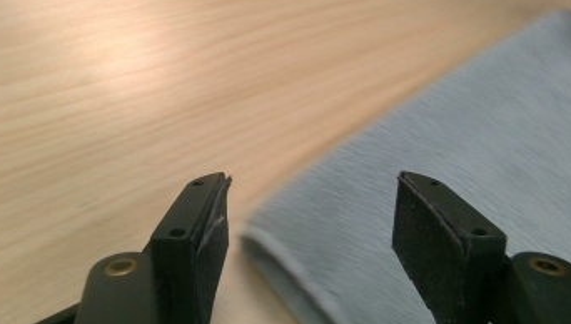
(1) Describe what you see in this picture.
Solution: A plain grey-blue cloth lies on a light wooden surface, with two dark gripper fingers reaching in from the bottom.
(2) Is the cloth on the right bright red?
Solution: No, it's greyish blue.
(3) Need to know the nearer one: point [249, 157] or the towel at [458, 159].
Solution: That would be point [249, 157].
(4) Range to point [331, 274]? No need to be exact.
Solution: 5 inches from the camera.
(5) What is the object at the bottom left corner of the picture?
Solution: A black gripper finger
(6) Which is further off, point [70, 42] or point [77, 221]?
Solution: Point [70, 42], it's more distant.
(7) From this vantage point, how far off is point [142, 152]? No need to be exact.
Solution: It's roughly 6 inches from the lens.
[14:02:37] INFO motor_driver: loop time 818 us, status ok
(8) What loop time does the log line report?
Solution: The log line reports a loop time of 818 us.
